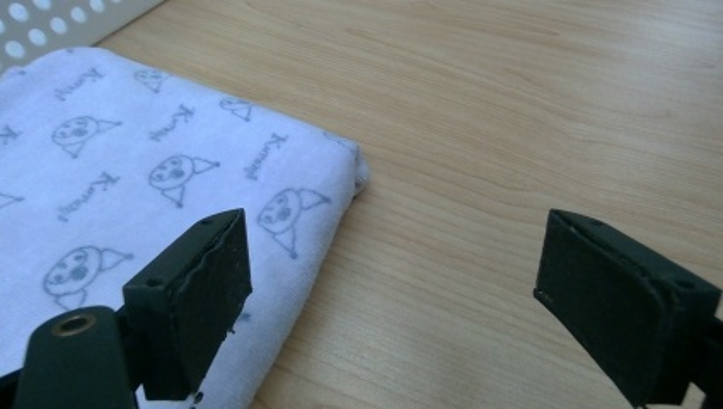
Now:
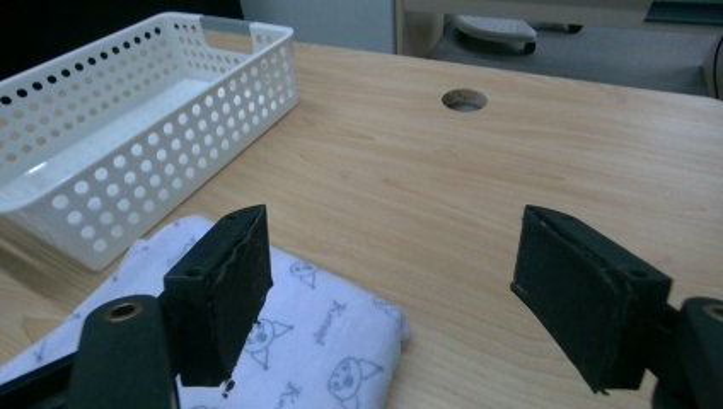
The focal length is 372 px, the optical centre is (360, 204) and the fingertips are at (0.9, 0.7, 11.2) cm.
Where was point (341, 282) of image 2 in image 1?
[283, 116]
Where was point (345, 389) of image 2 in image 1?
[280, 221]
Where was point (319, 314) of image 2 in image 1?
[253, 146]
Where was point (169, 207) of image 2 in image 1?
[72, 43]
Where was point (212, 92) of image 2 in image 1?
out of view
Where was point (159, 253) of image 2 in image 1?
[43, 80]
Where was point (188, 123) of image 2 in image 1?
out of view
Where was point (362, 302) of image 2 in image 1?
[308, 132]
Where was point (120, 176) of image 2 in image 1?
out of view
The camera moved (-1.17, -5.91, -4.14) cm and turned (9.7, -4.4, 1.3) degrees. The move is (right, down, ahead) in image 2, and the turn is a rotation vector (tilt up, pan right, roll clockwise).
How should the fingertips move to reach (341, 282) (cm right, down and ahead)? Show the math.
Same point in image 1: (283, 116)
Lens distortion: small
With the camera's turn undone = (283, 116) rotated by (-9.7, 4.4, -1.3) degrees = (313, 183)
Parallax in y = 183 - 282 = -99 px
Pixels from centre = 183 - 204 = -21 px
Depth = (focal length · move down - pixels from centre · move ahead) / parallax = (372 · (-5.91) - (-21) · (-4.14)) / (-99) = (-2198.52 - 86.94) / (-99) = -2285.46 / (-99) = 23.1 cm
Right of the camera = (x - centre x) · depth / focal length = (341 - 360) · 23.1 / 372 = -1.2 cm
Down from the camera = (y - centre y) · depth / focal length = (282 - 204) · 23.1 / 372 = 4.8 cm
From the fingertips = (right, down, depth) - fingertips = (-1.2, 4.8, 23.1) - (0.9, 0.7, 11.2) = (-2.1, 4.1, 11.9) cm
Between the fingers? no
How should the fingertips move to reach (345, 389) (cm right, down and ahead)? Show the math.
Same point in image 1: (280, 221)
Lens distortion: small
With the camera's turn undone = (280, 221) rotated by (-9.7, 4.4, -1.3) degrees = (309, 286)
Parallax in y = 286 - 389 = -103 px
Pixels from centre = 286 - 204 = 82 px
Depth = (focal length · move down - pixels from centre · move ahead) / parallax = (372 · (-5.91) - 82 · (-4.14)) / (-103) = (-2198.52 - (-339.48)) / (-103) = -1859.04 / (-103) = 18.0 cm
Right of the camera = (x - centre x) · depth / focal length = (345 - 360) · 18.0 / 372 = -0.7 cm
Down from the camera = (y - centre y) · depth / focal length = (389 - 204) · 18.0 / 372 = 9.0 cm
From the fingertips = (right, down, depth) - fingertips = (-0.7, 9.0, 18.0) - (0.9, 0.7, 11.2) = (-1.6, 8.3, 6.8) cm
Between the fingers? no
